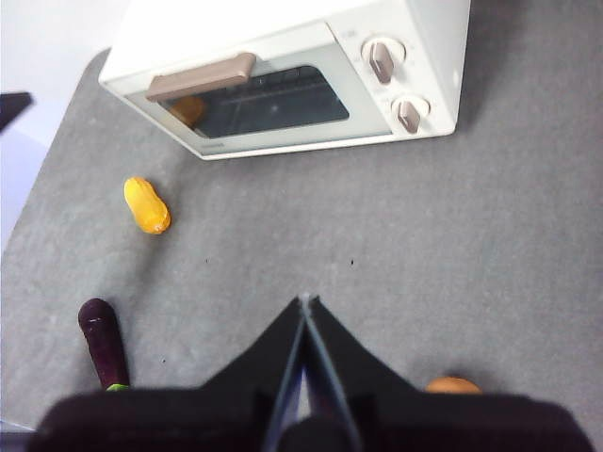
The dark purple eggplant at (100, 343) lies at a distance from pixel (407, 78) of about 49.7 centimeters.
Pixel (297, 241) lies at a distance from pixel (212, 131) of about 18.4 centimeters.
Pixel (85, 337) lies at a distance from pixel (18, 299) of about 28.2 centimeters.
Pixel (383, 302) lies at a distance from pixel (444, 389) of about 11.1 centimeters.
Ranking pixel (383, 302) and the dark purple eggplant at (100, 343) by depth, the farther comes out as the dark purple eggplant at (100, 343).
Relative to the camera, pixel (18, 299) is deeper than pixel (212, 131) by 20.7 centimeters.
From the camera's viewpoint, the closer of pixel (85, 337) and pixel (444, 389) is pixel (444, 389).
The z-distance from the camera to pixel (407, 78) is 37.5 centimeters.
